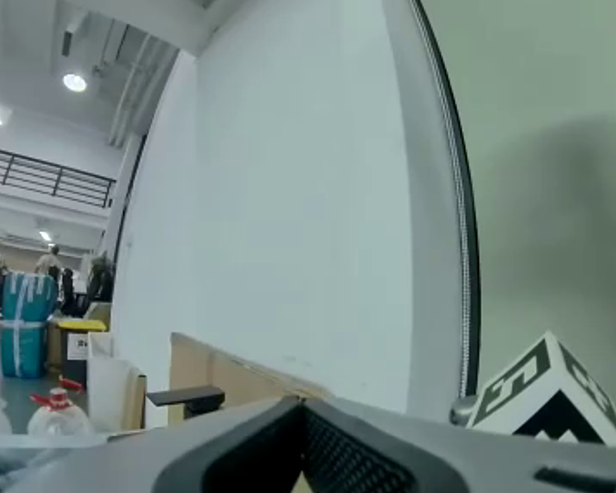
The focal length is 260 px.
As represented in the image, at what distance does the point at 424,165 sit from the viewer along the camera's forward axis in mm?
331

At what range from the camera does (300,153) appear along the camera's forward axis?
455 millimetres

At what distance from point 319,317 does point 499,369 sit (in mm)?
311

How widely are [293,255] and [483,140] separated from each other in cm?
42.3

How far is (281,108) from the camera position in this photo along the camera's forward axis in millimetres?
552

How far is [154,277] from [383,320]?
104.3 cm

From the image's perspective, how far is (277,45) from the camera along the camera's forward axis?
68.6 cm

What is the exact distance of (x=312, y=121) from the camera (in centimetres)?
45.1

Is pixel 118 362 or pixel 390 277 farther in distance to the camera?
pixel 118 362

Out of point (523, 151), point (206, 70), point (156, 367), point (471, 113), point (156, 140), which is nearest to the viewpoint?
point (523, 151)

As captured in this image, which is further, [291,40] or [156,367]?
[156,367]

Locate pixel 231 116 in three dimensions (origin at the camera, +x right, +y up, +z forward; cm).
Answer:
(-24.0, 41.4, 77.2)

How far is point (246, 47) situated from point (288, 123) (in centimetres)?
67.8

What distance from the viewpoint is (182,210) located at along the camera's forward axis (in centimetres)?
89.4

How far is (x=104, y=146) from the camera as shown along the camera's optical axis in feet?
16.62

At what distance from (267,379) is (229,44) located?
1.43 meters

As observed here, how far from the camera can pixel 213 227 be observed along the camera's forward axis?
0.66m

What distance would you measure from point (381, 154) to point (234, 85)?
0.78 meters

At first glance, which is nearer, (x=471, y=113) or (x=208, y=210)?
(x=471, y=113)

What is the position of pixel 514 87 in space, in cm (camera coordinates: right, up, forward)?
(41.0, 32.7, 40.6)

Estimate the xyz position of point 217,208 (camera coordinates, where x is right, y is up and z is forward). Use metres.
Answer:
(-0.239, 0.103, 0.668)

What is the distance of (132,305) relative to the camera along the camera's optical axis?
1271 millimetres

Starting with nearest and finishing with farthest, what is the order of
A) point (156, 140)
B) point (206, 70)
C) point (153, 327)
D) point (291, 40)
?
point (291, 40) → point (153, 327) → point (206, 70) → point (156, 140)
